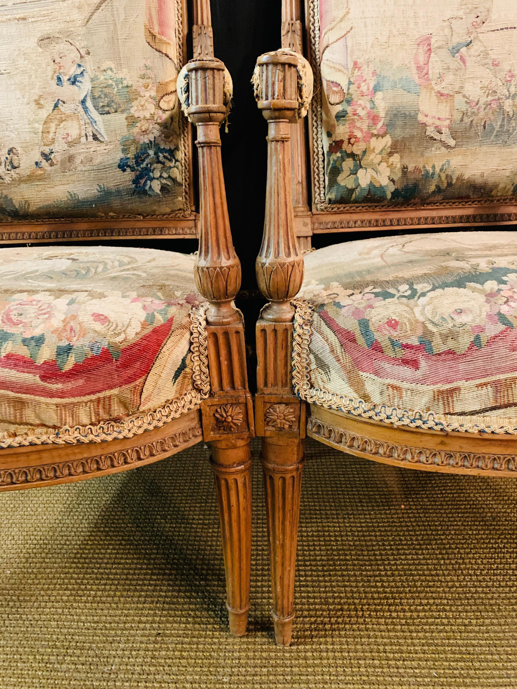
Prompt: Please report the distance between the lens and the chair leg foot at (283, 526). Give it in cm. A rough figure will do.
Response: 84 cm

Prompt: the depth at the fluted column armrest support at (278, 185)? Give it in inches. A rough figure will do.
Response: 28 in

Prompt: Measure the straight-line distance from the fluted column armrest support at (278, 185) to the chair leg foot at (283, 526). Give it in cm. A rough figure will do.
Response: 42 cm

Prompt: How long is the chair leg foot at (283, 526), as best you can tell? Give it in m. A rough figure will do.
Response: 0.26 m

